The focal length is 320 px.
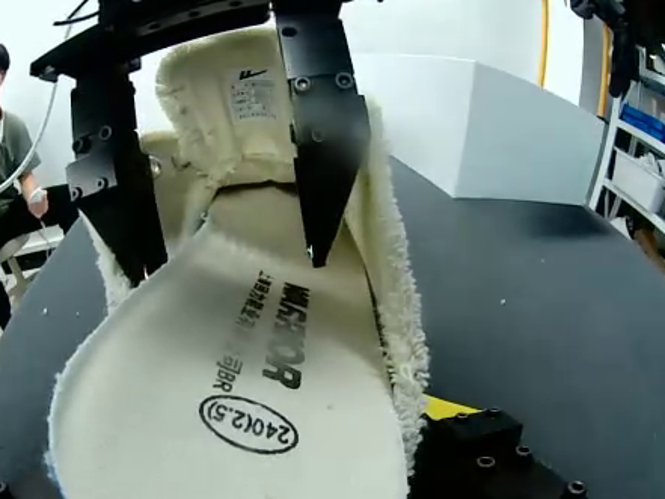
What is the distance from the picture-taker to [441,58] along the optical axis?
0.273 m

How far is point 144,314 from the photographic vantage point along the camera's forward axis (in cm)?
7.6

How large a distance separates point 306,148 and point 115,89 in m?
0.071

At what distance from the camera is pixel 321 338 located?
91 mm

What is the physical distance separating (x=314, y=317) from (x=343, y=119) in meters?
0.062

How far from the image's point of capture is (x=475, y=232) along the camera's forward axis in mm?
247

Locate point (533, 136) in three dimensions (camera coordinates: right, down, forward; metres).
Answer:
(0.227, -0.131, 0.289)

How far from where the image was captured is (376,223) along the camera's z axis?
97 mm

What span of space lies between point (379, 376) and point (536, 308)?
15.0 centimetres

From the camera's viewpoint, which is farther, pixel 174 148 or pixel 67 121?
pixel 67 121

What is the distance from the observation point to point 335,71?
0.288 feet

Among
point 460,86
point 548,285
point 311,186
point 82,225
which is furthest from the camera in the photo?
point 460,86

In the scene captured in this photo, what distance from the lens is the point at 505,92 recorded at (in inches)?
9.96

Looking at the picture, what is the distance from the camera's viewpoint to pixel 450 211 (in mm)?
277

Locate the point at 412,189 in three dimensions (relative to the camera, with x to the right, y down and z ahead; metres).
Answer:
(0.082, -0.062, 0.313)

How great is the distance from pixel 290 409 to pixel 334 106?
0.084 meters

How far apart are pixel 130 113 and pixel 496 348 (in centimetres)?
19.1

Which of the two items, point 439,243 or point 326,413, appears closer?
point 326,413

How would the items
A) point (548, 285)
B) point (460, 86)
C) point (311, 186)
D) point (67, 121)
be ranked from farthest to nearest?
point (67, 121) > point (460, 86) > point (548, 285) > point (311, 186)

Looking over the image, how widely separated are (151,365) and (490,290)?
188 millimetres

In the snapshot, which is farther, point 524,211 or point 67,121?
point 67,121

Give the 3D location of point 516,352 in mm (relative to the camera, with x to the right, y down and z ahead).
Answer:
(99, 50, 141)

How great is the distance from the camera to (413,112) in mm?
347
